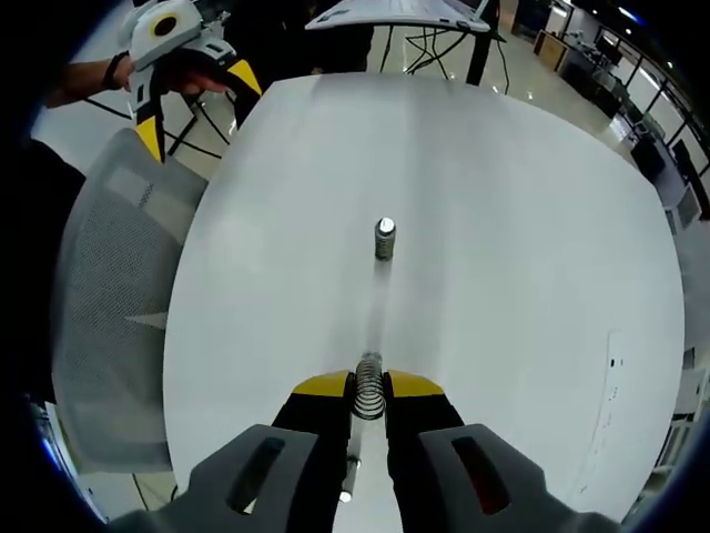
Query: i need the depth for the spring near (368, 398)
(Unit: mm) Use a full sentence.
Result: From the lens, the spring near (368, 398) is about 97 mm away.
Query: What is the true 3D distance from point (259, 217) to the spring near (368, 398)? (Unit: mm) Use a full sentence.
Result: Going straight from point (259, 217) to the spring near (368, 398) covers 220 mm.
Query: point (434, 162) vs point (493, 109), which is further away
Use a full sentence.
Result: Comparing point (493, 109) and point (434, 162), the more distant object is point (493, 109).
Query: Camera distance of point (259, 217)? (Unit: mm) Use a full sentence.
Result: The distance between the camera and point (259, 217) comes out to 238 mm.
